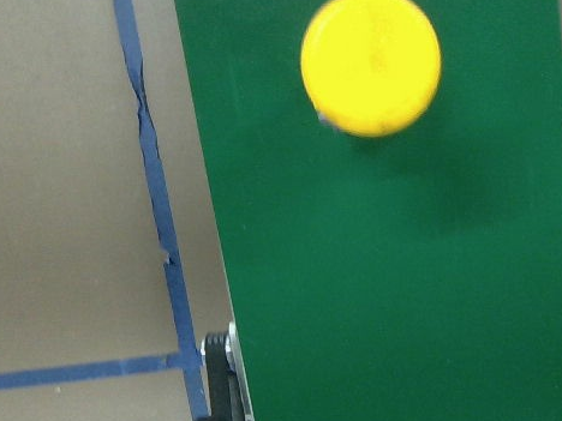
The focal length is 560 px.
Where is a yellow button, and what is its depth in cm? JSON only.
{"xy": [369, 47], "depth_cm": 18.6}
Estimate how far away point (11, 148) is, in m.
0.30
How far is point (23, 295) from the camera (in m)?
0.32
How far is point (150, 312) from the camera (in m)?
0.32
